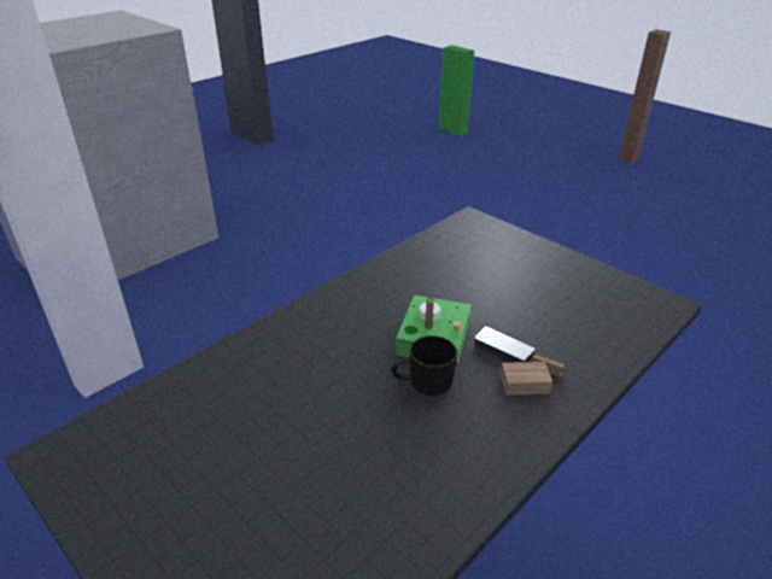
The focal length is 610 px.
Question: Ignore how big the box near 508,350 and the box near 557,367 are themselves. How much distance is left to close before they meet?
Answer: About 1.0 cm.

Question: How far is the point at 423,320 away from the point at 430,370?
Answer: About 16.5 cm.

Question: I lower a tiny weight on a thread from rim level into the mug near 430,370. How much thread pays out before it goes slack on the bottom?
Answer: About 7.1 cm.

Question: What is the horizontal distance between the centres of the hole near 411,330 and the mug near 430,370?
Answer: About 10.0 cm.

